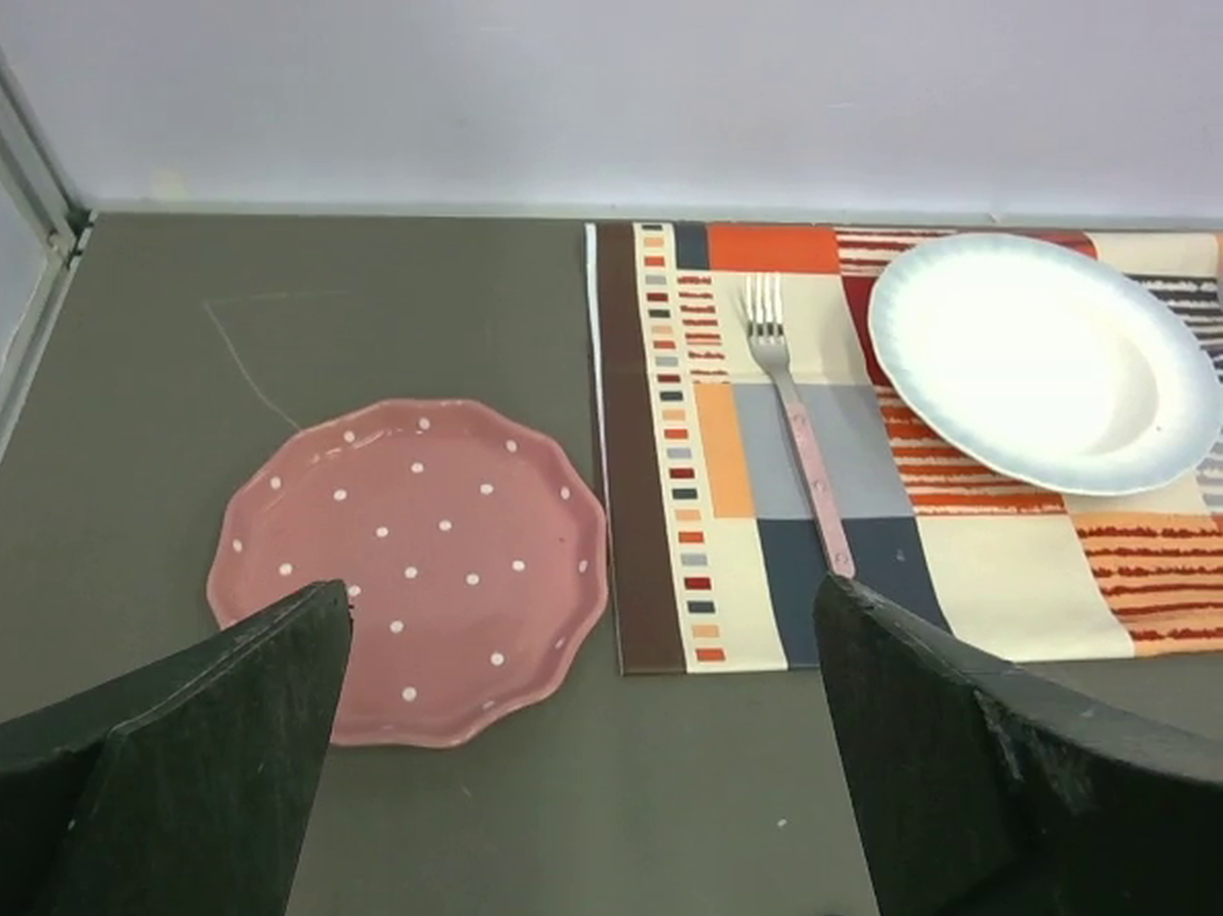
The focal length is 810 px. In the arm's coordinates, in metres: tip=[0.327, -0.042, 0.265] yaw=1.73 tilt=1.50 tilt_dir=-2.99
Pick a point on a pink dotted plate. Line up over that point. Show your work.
Pink dotted plate: at (460, 527)
Where the gripper would land: (545, 871)
Gap right in the picture ≈ -0.049 m
Gap up in the picture ≈ 0.165 m
Picture right, in the arm's axes = (cos(yaw), sin(yaw)) = (cos(1.73), sin(1.73)) = (-0.159, 0.987)
Picture up, in the arm's axes = (-sin(yaw), cos(yaw)) = (-0.987, -0.159)
Move = gap right · picture right + gap up · picture up = -0.049 · (-0.159, 0.987) + 0.165 · (-0.987, -0.159) = (-0.155, -0.075) m
New position = tip + move = (0.327, -0.042) + (-0.155, -0.075) = (0.172, -0.117) m
Distance to move = √((-0.155)² + (-0.075)²) = 0.172 m
Lined up before moving (within 0.02 m)? 0.172 ≥ 0.02, so no
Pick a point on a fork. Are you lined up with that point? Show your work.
Fork: at (766, 339)
Where the gripper would land: (545, 871)
Gap right in the picture ≈ 0.134 m
Gap up in the picture ≈ 0.316 m
Picture right, in the arm's axes = (cos(yaw), sin(yaw)) = (cos(1.73), sin(1.73)) = (-0.159, 0.987)
Picture up, in the arm's axes = (-sin(yaw), cos(yaw)) = (-0.987, -0.159)
Move = gap right · picture right + gap up · picture up = 0.134 · (-0.159, 0.987) + 0.316 · (-0.987, -0.159) = (-0.333, 0.082) m
New position = tip + move = (0.327, -0.042) + (-0.333, 0.082) = (-0.006, 0.040) m
Distance to move = √((-0.333)² + 0.082²) = 0.343 m
Lined up (within 0.02 m)? 0.343 ≥ 0.02, so no
